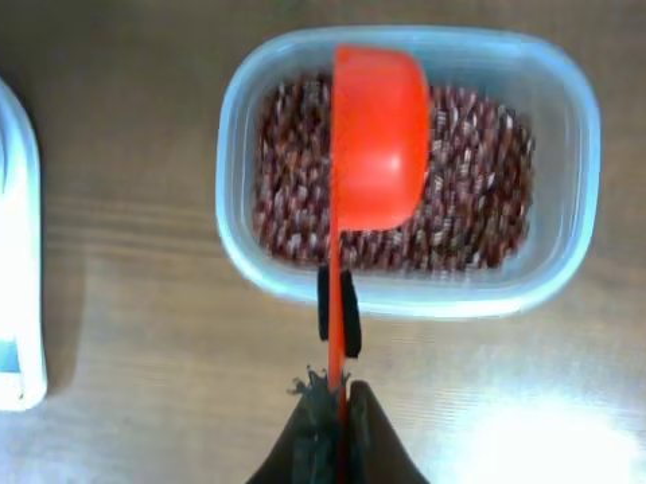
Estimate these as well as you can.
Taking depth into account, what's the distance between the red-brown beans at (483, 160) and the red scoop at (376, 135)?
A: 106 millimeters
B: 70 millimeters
A
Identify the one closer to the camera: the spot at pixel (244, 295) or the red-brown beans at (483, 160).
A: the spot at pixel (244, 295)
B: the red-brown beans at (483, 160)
B
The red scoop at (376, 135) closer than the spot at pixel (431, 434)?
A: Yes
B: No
A
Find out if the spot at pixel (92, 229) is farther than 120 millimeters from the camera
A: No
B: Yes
B
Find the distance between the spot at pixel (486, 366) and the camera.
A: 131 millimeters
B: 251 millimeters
B
